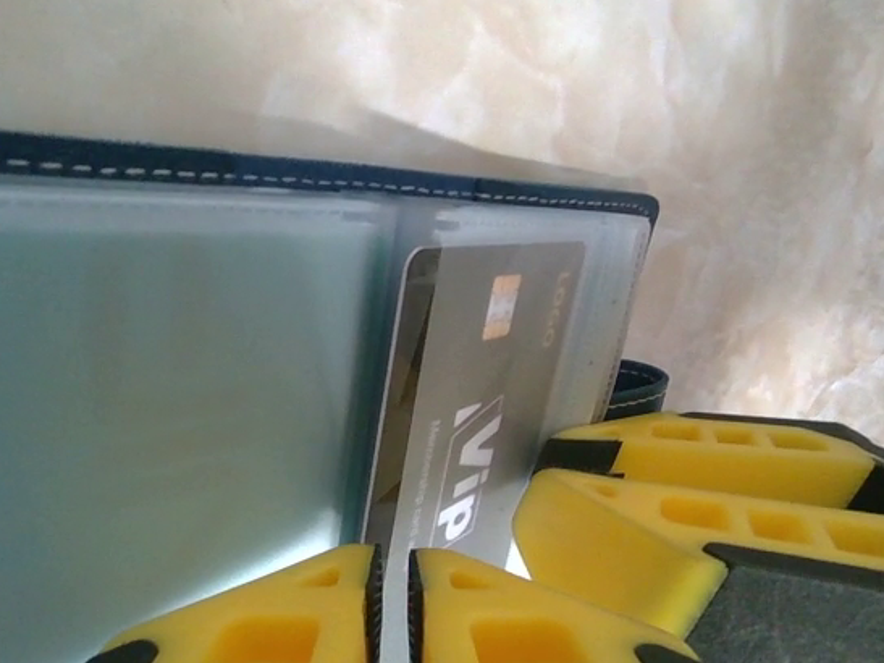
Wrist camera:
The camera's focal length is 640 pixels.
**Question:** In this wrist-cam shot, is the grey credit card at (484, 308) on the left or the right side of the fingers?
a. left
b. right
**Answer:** b.

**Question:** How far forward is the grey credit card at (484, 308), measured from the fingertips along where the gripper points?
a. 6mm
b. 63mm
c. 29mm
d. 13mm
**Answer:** c.

